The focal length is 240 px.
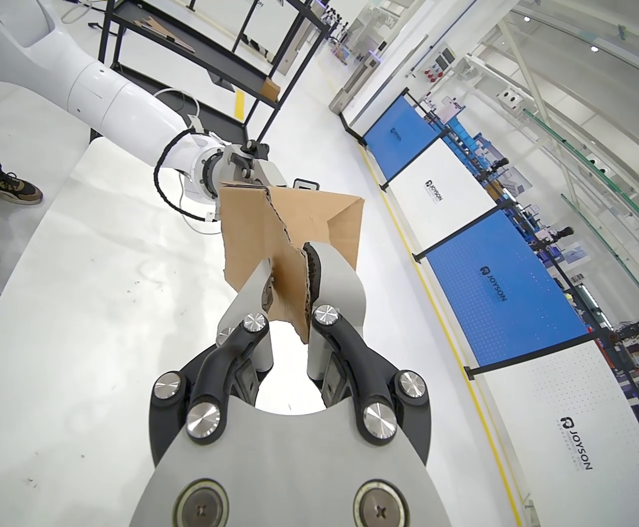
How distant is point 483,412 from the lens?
202.1 centimetres

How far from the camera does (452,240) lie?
2613mm

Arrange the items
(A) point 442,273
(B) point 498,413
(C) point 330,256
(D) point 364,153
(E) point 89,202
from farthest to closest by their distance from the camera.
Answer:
(D) point 364,153
(A) point 442,273
(B) point 498,413
(E) point 89,202
(C) point 330,256

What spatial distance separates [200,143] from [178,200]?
0.255m

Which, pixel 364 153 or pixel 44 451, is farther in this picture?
pixel 364 153

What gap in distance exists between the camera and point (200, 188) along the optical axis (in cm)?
34.2

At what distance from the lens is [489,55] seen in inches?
160.49

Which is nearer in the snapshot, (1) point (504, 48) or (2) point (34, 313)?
(2) point (34, 313)

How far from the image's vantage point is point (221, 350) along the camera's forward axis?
0.079 meters

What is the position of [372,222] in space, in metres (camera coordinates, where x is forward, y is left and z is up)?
(2.633, -0.698, 0.375)

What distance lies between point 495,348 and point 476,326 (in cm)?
23.8

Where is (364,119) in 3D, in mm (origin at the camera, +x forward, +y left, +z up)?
(3363, -800, 1951)

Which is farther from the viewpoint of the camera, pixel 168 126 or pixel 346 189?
pixel 346 189

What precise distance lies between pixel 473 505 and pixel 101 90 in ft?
8.237

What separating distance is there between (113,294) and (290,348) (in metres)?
0.326

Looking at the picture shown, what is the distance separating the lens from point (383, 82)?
2937 millimetres

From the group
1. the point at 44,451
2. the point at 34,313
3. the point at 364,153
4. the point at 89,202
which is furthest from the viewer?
the point at 364,153

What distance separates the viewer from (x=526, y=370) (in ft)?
6.439

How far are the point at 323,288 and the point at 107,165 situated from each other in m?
0.605

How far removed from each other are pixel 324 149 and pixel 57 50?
2852 millimetres

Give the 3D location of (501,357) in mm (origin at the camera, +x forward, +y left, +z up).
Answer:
(2115, -1764, -900)

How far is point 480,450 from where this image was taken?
1.747m

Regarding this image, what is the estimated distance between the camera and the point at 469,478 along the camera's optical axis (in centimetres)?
152.8
